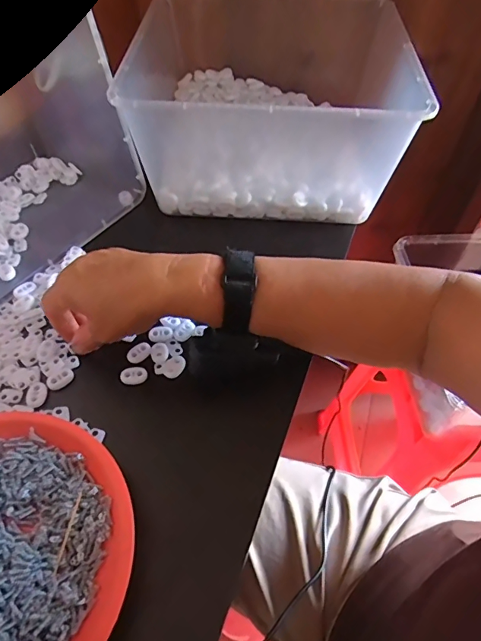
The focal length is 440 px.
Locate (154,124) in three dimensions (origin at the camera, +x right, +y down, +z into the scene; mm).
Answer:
(-81, -185, 417)

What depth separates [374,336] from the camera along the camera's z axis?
1.084 ft

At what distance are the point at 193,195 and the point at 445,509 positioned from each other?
1.443 ft

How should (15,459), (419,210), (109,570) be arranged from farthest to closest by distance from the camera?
(419,210), (15,459), (109,570)

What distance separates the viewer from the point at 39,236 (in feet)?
1.573

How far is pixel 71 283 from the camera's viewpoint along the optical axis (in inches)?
13.31

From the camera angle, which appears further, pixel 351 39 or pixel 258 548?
pixel 351 39

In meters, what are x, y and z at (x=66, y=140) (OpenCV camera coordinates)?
(-0.208, -0.215, 0.525)

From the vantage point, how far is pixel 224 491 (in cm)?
33.0

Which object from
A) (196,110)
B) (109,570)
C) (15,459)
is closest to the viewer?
(109,570)

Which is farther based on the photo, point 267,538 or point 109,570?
point 267,538

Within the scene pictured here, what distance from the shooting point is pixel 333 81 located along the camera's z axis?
0.640m

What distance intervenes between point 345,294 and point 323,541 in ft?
0.844

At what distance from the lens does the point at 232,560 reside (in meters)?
0.306

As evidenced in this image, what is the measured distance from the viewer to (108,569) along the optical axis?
0.909 ft

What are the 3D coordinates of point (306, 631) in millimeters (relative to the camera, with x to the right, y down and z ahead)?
(63, 298, 415)

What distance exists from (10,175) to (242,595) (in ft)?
1.758

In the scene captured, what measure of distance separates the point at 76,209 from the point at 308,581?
464mm

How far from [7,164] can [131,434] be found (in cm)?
38.7

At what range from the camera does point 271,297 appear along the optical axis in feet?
1.093

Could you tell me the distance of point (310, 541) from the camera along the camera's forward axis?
42.6cm

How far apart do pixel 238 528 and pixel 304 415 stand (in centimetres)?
86.9

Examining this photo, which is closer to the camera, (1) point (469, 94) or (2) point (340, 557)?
(2) point (340, 557)
